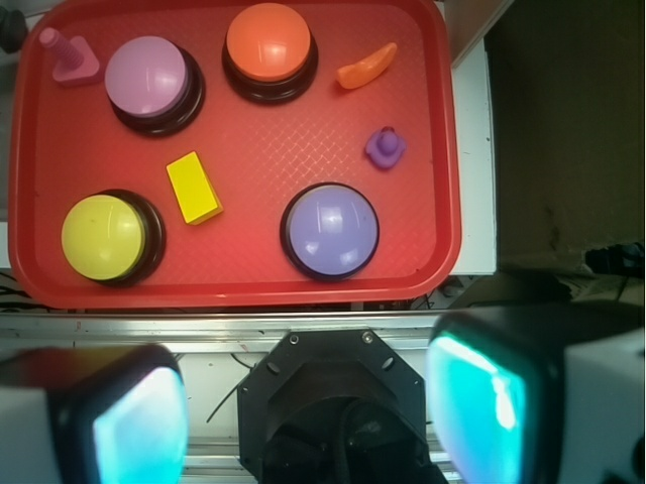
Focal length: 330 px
Operator: Checking: how far is the surface at (132, 151) from the surface at (172, 276)? Give it in millimeters. Number only.
Robot: 119
Operator: Find the yellow button and give the pixel. (Use null if it's out of view.)
Robot: (104, 239)
Operator: Point to a pink-lilac button. (Use null if it's out of view.)
Robot: (149, 77)
Operator: Is a metal rail visible? Yes or no?
Robot: Yes.
Operator: Depth estimate for the orange button at (270, 45), please. Give it in millimeters. Number only. (Use null if it's out of view.)
Robot: 269
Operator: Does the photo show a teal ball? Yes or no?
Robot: No.
